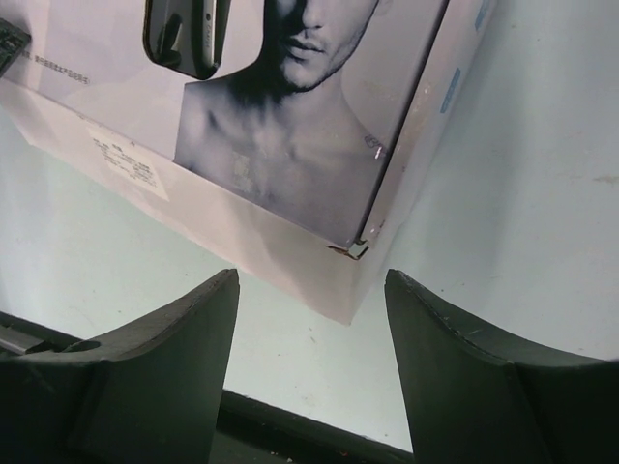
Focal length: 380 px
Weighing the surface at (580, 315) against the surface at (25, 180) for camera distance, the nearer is the surface at (580, 315).
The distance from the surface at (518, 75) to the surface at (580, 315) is 5 inches.
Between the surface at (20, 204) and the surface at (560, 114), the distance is 18 inches.
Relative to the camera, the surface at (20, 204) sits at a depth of 15 inches.
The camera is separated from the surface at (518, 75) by 6 inches.
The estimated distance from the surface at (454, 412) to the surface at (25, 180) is 17 inches.
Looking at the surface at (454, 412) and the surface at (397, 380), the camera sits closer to the surface at (454, 412).
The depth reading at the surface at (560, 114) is 6 inches.
